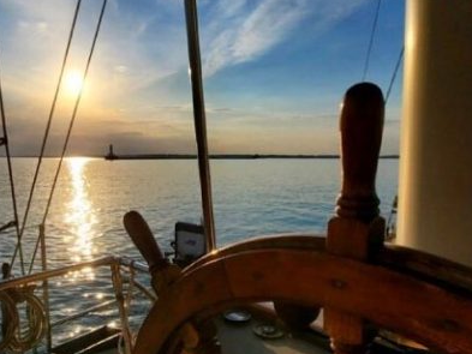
distance camera to the varnished wood handle at pixel (360,150) (mm):
672
depth reading for the spot at pixel (441,118) (mm):
1534
distance from camera to the spot at pixel (374,238) (mm):
680
distance between the varnished wood handle at pixel (360,150) and the spot at pixel (374,238) (mm):
120
